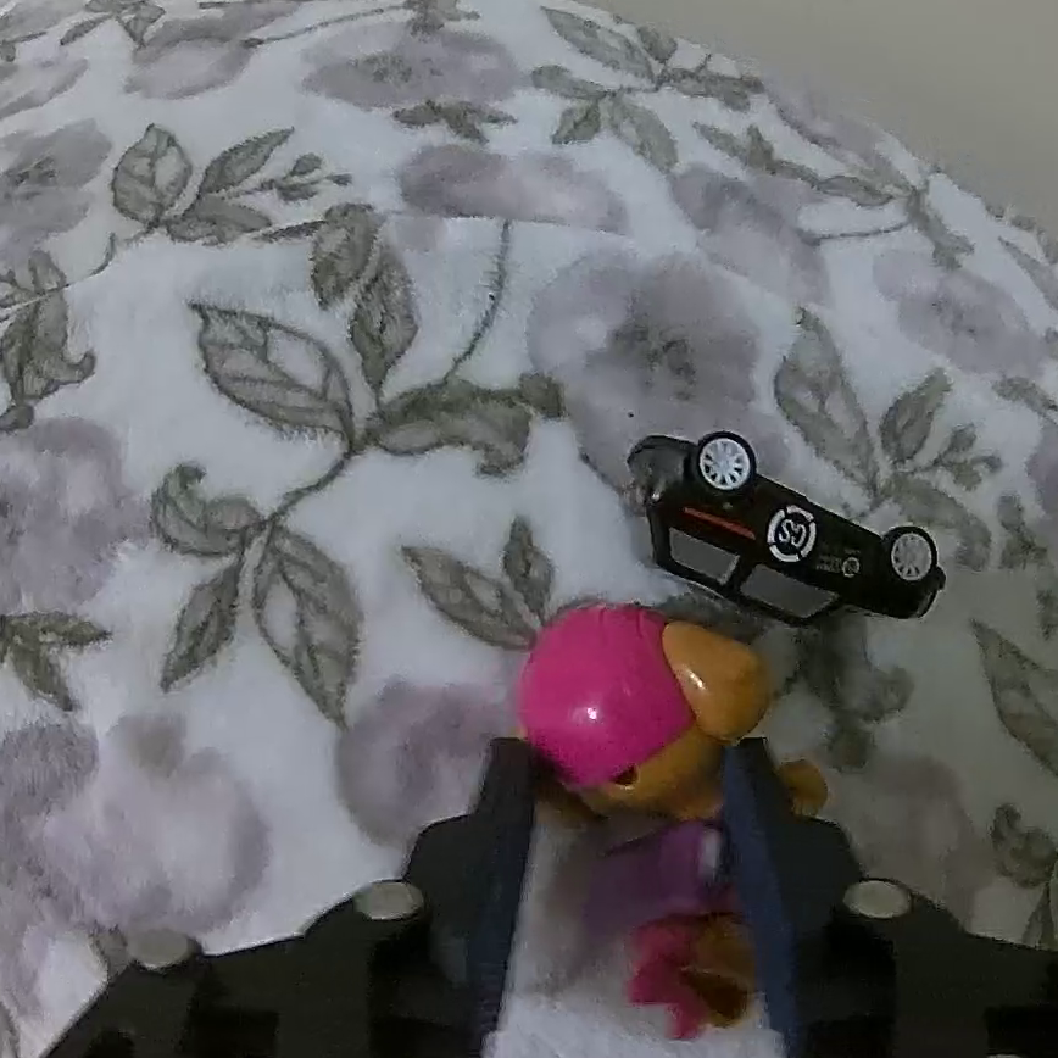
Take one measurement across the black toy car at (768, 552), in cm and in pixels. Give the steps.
True size ≈ 2.5 cm
Endpoints: (743, 603), (799, 494)
Apparent size = √((799 - 743)² + (603 - 494)²) = 123 px
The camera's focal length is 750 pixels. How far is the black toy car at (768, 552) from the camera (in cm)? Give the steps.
Distance = focal length × true size / apparent size = 750 × 2.5 / 123 = 15.2 cm
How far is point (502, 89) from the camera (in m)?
0.217
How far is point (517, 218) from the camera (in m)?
0.195
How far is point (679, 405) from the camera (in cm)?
18.4
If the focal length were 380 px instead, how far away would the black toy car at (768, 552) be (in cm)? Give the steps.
Distance = focal length × true size / apparent size = 380 × 2.5 / 123 = 7.7 cm
